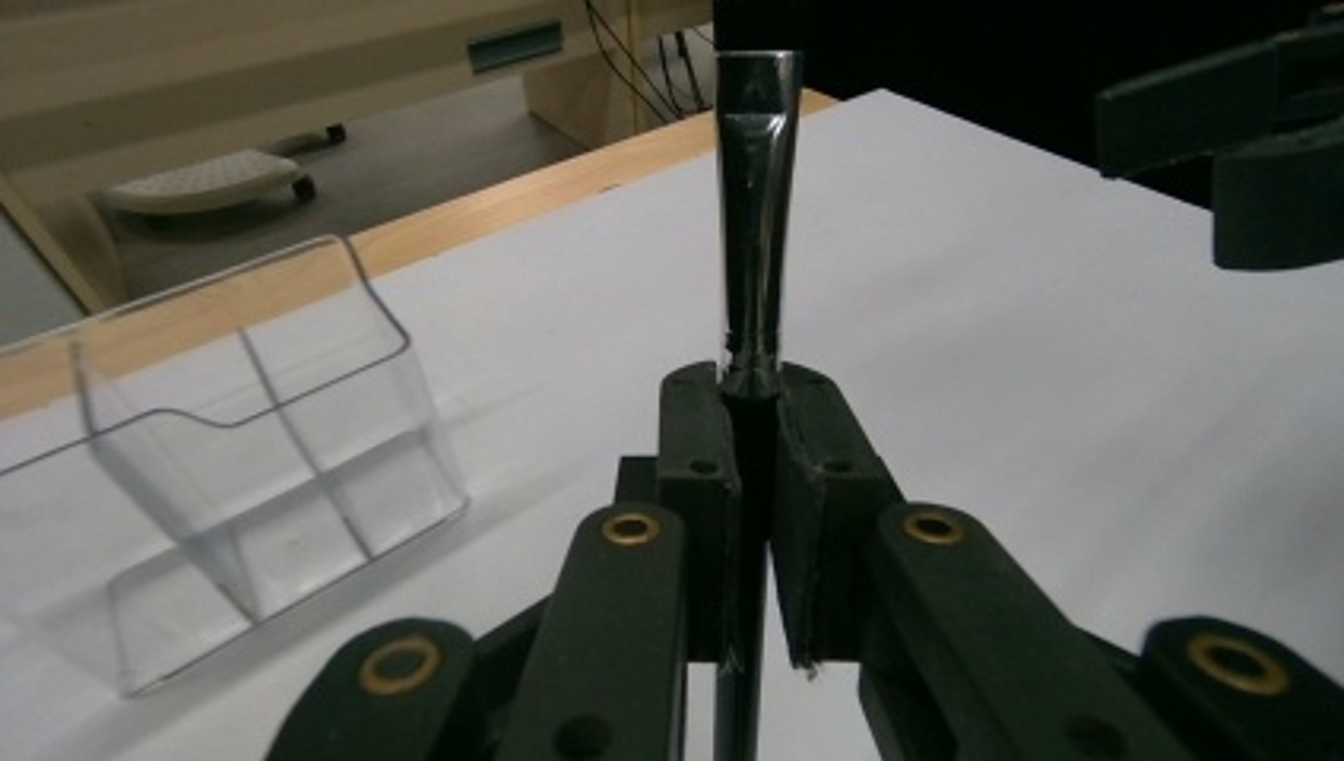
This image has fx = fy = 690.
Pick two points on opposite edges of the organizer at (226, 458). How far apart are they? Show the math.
Real size: about 11.3 cm
Edges: (144, 302), (259, 621)
Size in pixels = sqrt((259 - 144)^2 + (621 - 302)^2) = 339 px
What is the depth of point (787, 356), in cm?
33.8
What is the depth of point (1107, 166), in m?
0.19
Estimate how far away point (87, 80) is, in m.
1.06
